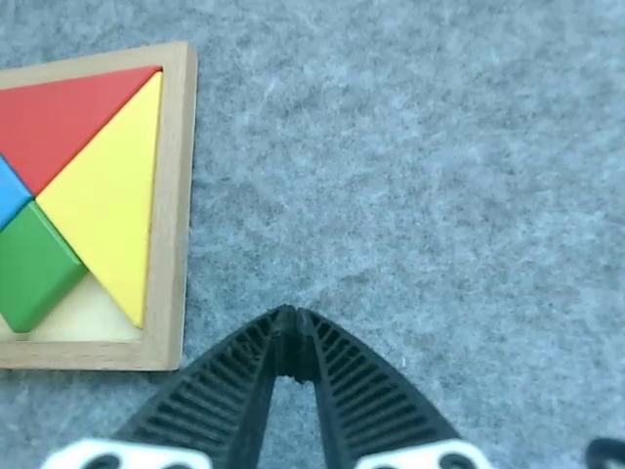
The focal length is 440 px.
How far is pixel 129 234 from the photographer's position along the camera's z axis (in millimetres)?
153

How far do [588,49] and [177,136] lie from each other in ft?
0.461

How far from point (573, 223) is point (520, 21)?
70 mm

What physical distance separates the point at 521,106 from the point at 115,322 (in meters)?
0.154

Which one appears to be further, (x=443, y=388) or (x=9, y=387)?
(x=9, y=387)

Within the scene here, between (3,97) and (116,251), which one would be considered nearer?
(116,251)

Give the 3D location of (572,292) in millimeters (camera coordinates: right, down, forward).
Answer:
(73, 17, 129)

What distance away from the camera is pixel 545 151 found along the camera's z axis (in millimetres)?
138

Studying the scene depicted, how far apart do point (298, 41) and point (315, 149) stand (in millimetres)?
44

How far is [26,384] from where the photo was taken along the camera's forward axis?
16.0 centimetres

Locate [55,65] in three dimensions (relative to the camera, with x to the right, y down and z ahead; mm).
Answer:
(-107, -67, 176)

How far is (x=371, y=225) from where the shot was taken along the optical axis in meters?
0.145

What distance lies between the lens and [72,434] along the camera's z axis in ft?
0.499

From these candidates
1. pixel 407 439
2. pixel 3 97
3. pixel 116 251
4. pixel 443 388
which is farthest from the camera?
pixel 3 97

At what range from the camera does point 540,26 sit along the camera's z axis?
0.146 metres

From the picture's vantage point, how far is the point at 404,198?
14.5cm

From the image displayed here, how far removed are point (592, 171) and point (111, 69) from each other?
0.172m

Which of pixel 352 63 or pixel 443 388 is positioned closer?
pixel 443 388

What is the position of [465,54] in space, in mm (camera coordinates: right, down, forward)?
(48, -61, 150)

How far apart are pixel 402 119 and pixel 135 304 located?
0.109 metres

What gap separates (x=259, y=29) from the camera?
0.557 feet

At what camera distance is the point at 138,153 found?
0.159 metres

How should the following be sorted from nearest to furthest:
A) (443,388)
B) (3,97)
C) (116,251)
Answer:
(443,388) < (116,251) < (3,97)
